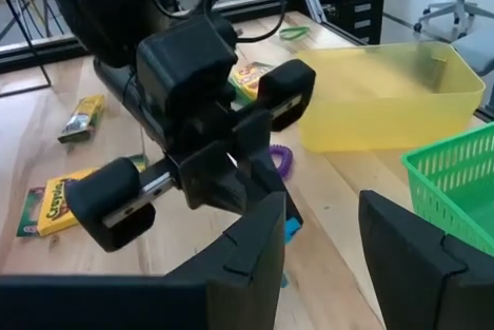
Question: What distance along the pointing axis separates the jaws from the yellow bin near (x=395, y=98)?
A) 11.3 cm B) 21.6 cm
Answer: B)

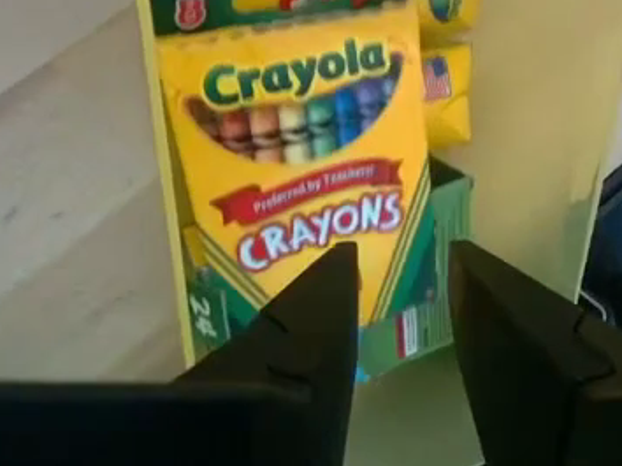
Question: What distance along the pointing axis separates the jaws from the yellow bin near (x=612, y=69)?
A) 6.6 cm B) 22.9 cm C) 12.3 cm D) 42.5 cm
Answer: A)

